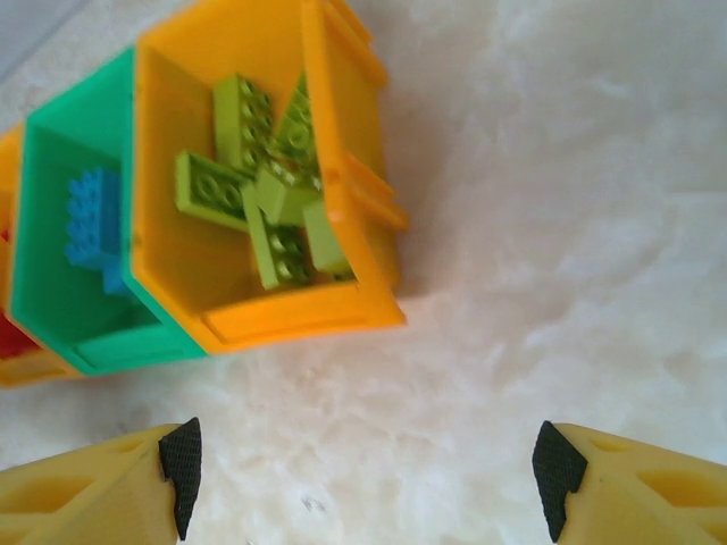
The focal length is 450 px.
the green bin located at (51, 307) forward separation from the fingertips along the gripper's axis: 18.3 cm
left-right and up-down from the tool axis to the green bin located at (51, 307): left 20.3 cm, down 7.0 cm
